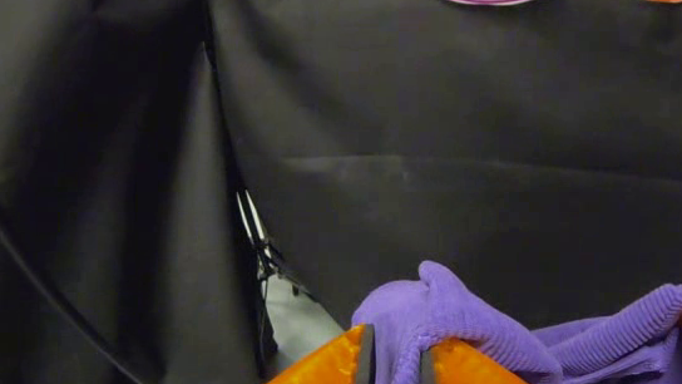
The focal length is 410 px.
For this image, determine the depth of the surface at (300, 45).
[A] 131.4 cm [B] 61.5 cm
B
The surface at (297, 324) is it farther from camera than the surface at (157, 349)?
[A] Yes [B] No
A
Which object lies further away from the lens, the surface at (433, 97) or the surface at (354, 172)?
[A] the surface at (354, 172) [B] the surface at (433, 97)
A
Depth comparison between the surface at (374, 4) and the surface at (359, 122): which is farther?
[A] the surface at (374, 4) [B] the surface at (359, 122)
B
